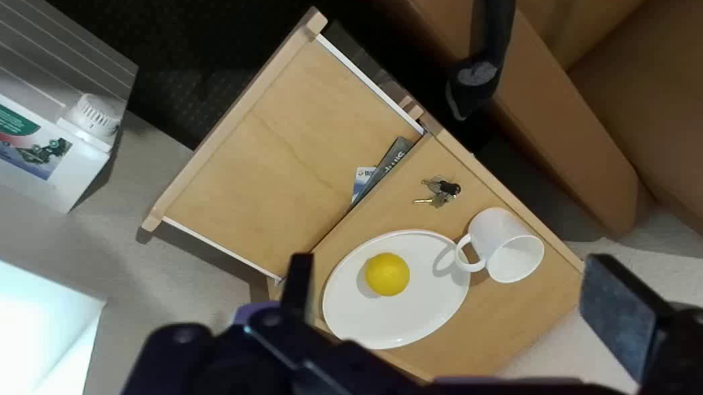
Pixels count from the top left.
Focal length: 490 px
For my lab report, what is the width of the lemon?
A. 156 mm B. 74 mm
Answer:
B.
Depth to the plate, please.
A. 3154 mm B. 467 mm C. 1668 mm D. 882 mm
Answer:
D.
Quick one: depth of the lemon?
A. 1133 mm B. 780 mm
Answer:
B.
